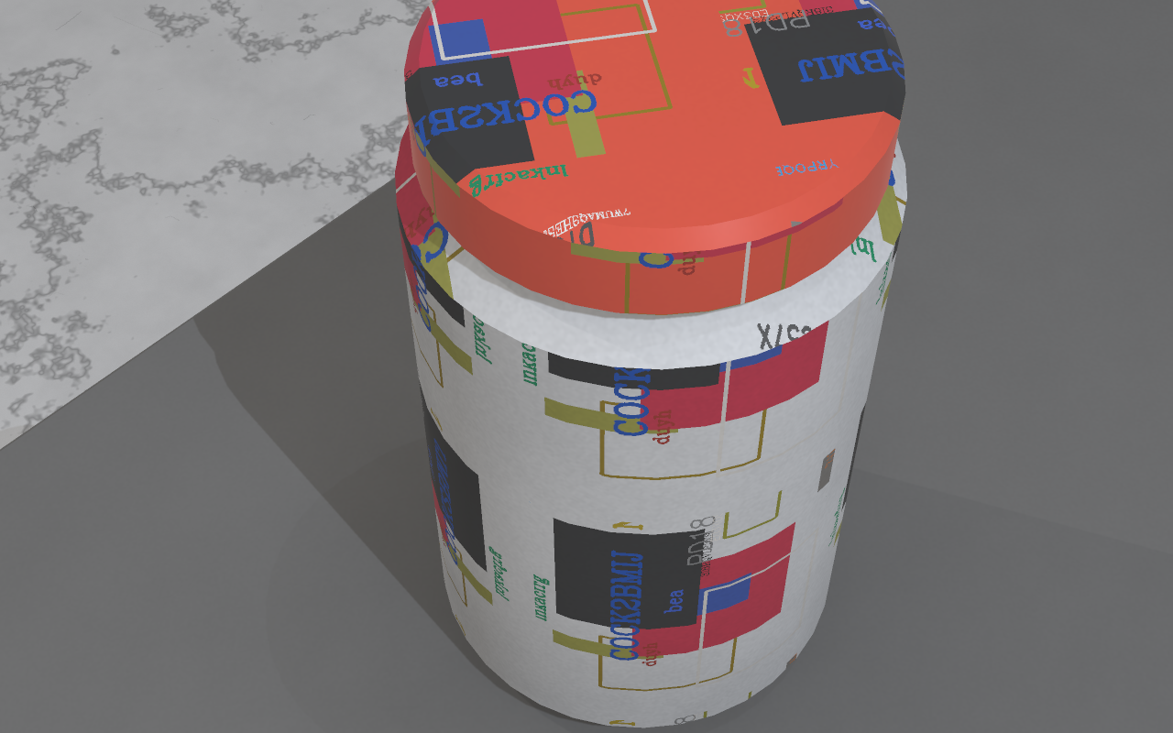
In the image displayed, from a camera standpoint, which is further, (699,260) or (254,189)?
(254,189)

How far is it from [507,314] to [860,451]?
0.428 ft

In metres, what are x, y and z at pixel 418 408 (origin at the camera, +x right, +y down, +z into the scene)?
(-0.032, 0.008, 0.336)

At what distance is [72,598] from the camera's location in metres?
0.311

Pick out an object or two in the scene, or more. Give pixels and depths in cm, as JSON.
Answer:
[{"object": "jar", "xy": [646, 329], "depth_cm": 21.3}]

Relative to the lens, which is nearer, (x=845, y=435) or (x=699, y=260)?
(x=699, y=260)

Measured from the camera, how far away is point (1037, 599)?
310 mm

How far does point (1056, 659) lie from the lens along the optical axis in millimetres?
303

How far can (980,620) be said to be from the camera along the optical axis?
30.8cm

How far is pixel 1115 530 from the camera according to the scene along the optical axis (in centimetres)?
31.9

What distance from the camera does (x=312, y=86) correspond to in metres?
1.534

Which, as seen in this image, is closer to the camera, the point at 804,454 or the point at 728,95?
the point at 728,95

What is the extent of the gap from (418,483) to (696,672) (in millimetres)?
74

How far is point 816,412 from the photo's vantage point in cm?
23.4

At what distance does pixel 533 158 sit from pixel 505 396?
0.115ft

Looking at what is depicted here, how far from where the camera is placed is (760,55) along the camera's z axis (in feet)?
0.717

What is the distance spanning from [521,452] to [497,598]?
45 mm

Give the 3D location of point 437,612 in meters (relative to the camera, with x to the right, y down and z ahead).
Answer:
(-0.026, 0.043, 0.309)
